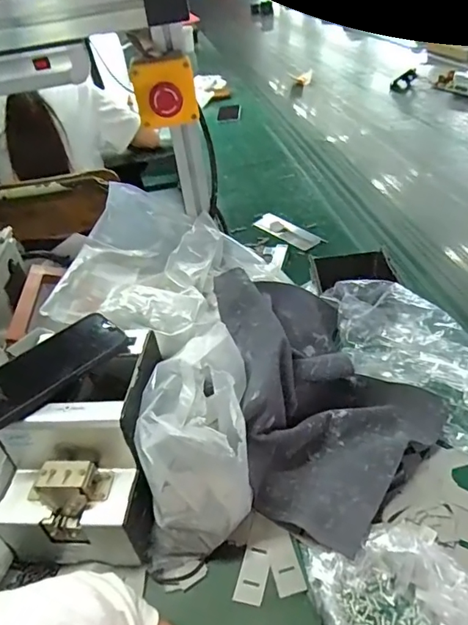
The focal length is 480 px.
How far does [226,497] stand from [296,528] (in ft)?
0.278

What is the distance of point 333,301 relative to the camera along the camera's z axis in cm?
63.6

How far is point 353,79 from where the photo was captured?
1956 millimetres

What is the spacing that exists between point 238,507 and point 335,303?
1.011 feet

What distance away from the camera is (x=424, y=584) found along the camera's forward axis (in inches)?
15.44

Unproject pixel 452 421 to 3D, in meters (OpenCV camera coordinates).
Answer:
(0.246, 0.122, 0.536)

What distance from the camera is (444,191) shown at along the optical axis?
0.968 meters

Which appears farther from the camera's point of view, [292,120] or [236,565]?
[292,120]

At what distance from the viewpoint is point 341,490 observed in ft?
1.516

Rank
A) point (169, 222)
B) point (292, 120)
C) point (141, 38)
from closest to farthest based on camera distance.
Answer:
point (141, 38), point (169, 222), point (292, 120)

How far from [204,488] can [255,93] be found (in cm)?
174.4

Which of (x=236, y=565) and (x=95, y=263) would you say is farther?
(x=95, y=263)

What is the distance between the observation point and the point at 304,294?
0.628 metres

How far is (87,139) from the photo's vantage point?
1.325 meters

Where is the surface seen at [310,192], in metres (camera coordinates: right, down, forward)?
(0.174, -0.272, 1.077)

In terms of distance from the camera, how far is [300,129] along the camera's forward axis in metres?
1.516

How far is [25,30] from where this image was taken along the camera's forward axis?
42.6 cm

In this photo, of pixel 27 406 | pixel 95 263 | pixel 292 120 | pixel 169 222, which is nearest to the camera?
pixel 27 406

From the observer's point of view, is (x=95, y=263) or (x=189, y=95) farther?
(x=95, y=263)

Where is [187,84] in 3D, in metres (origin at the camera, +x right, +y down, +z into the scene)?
(-0.055, -0.268, 0.559)

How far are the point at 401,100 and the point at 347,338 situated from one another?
1.464 meters

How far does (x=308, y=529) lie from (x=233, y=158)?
1.101m

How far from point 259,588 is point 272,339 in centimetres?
22.9
